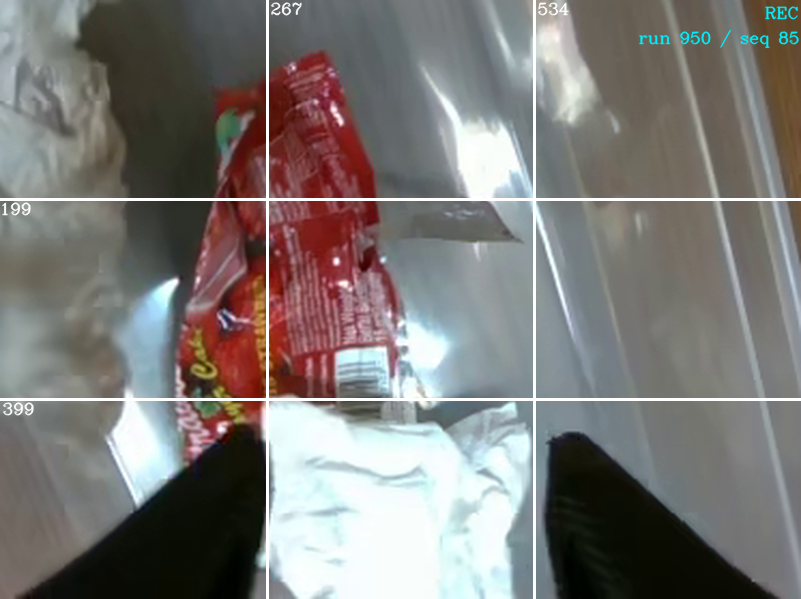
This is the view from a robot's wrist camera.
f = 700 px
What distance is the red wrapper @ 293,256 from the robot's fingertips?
11.3cm
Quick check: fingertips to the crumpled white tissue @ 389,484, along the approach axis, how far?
7.8cm
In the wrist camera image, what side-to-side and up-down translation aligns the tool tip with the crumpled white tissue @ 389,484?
0.5cm left, 8.9cm down
